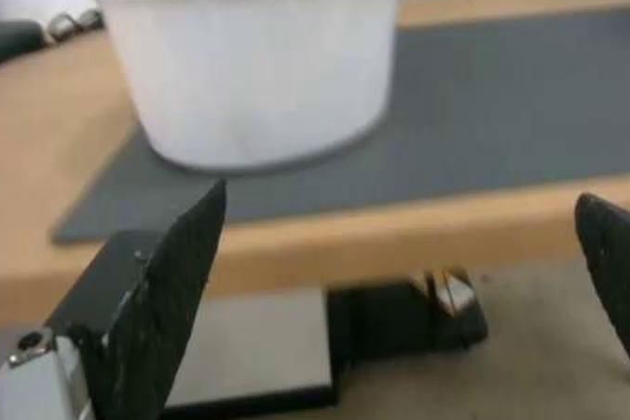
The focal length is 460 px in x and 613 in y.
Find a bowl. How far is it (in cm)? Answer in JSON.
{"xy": [253, 49], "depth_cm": 26.2}
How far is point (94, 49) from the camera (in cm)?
63.8
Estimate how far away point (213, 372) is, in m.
1.16
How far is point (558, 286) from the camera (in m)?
1.53
